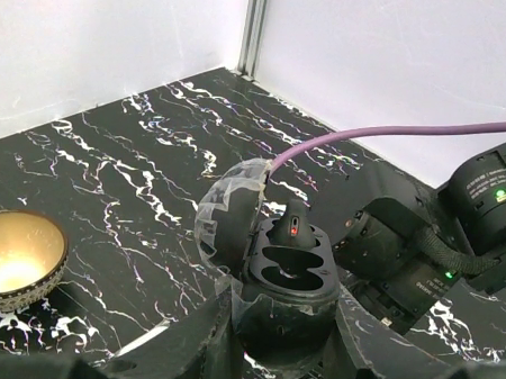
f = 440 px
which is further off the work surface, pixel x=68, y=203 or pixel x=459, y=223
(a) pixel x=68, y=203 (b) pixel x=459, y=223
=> b
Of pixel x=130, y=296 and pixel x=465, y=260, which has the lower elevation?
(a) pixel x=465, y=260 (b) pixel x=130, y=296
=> b
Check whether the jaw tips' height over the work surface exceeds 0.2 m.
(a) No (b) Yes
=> b
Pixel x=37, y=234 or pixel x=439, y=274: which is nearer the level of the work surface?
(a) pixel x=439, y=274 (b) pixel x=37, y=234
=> b
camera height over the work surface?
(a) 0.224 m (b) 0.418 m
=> b
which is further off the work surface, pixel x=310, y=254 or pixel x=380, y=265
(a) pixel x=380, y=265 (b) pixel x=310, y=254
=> b
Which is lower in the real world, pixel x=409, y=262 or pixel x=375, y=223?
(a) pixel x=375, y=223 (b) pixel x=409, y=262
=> b
